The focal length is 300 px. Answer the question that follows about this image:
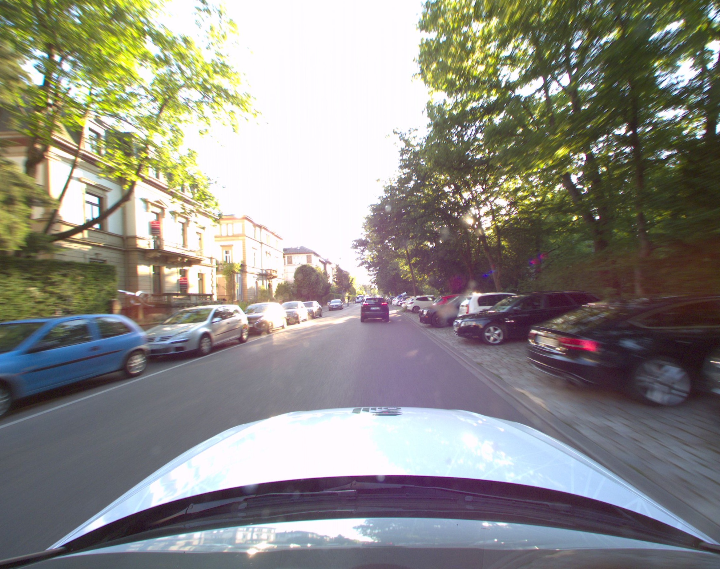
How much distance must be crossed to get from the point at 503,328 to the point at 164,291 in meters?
24.4

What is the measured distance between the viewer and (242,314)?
38.1ft

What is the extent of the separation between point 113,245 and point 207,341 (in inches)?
647

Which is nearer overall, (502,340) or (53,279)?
(502,340)

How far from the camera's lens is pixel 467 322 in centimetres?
873

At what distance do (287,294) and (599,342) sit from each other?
36.5 m

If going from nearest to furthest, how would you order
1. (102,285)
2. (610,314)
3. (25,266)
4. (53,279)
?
(610,314)
(25,266)
(53,279)
(102,285)

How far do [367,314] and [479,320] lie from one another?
368 inches

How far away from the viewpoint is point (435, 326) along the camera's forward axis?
13.7 metres

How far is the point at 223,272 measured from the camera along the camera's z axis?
37400 millimetres

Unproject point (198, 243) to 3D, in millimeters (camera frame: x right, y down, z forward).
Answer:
(-15964, -3991, 30518)

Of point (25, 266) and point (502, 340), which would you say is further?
point (25, 266)

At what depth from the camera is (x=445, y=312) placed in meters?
13.8

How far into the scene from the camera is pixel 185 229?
87.0 ft

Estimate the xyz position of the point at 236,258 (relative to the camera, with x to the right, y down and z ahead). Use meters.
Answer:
(-16.14, -3.38, 40.12)

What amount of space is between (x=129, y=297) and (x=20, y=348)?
15083mm

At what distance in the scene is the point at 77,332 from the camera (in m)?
5.87

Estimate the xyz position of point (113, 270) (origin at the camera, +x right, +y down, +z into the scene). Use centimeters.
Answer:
(-1037, -58, 1314)

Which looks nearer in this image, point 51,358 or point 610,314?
point 610,314

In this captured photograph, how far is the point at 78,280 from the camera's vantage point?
38.1 feet

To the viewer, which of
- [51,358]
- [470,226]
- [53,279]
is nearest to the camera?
[51,358]

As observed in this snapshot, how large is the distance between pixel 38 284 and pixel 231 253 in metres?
30.5

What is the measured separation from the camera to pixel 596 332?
370cm
